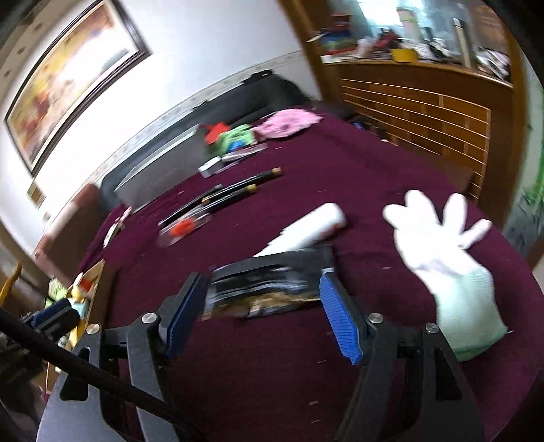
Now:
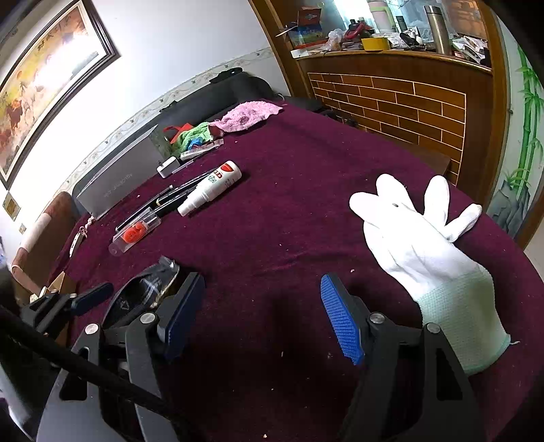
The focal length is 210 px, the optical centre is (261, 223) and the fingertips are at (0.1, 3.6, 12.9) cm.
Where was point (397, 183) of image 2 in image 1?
[423, 198]
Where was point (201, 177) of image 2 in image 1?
[250, 180]
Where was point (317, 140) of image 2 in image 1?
[356, 153]
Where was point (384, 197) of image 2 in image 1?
[412, 209]
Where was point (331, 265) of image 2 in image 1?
[368, 263]
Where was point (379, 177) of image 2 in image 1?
[407, 192]
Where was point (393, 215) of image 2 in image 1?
[420, 225]
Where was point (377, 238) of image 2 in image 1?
[408, 242]
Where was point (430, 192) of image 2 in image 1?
[450, 208]
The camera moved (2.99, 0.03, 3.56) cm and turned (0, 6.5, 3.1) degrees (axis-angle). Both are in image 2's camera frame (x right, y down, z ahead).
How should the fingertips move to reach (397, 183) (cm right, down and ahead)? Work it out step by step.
Same point in image 1: (423, 198)
Lens distortion: too large to triangulate
Estimated depth ~ 15.1 cm
Right of the camera ~ 11.8 cm
Down from the camera ~ -3.5 cm
From the fingertips = (right, down, depth) - fingertips = (11.8, -3.5, 15.1) - (0.1, 3.6, 12.9) = (11.7, -7.1, 2.2) cm
Between the fingers? no
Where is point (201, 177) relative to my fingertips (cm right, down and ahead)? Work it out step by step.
Same point in image 1: (250, 180)
Lens distortion: too large to triangulate
Estimated depth ~ 31.4 cm
Right of the camera ~ -9.4 cm
Down from the camera ~ -7.2 cm
From the fingertips = (right, down, depth) - fingertips = (-9.4, -7.2, 31.4) - (0.1, 3.6, 12.9) = (-9.5, -10.8, 18.5) cm
Between the fingers? no
